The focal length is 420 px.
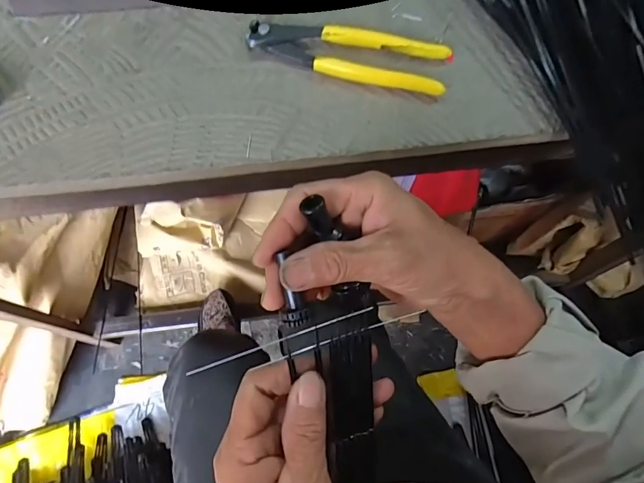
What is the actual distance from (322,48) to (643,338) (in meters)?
1.065

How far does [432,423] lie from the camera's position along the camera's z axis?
0.427 metres

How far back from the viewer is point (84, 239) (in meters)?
0.805

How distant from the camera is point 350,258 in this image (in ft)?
0.663

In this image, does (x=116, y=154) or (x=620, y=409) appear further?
(x=116, y=154)

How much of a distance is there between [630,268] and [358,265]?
0.999 metres

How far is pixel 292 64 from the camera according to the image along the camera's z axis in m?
0.349

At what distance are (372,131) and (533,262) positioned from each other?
84.9 centimetres

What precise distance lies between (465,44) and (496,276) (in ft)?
0.765

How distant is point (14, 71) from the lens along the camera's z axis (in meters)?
0.346

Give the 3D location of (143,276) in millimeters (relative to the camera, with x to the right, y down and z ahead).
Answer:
(-419, 81, 985)

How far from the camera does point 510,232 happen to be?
1.073 m

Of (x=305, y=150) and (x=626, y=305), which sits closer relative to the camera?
(x=305, y=150)

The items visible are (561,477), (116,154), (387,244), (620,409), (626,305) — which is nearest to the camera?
(387,244)

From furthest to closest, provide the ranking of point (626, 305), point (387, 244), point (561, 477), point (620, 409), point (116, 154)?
point (626, 305), point (116, 154), point (561, 477), point (620, 409), point (387, 244)

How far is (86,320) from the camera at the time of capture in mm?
920

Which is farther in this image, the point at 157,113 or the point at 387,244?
the point at 157,113

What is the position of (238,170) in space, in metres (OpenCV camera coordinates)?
(-0.062, -0.053, 0.315)

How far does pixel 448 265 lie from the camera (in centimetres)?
21.4

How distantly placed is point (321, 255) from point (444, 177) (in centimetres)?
56.9

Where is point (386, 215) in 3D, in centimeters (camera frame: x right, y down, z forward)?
(3.3, -1.3, 21.5)

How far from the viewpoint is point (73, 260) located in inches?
32.10

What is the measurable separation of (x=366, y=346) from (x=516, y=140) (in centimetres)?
21.8
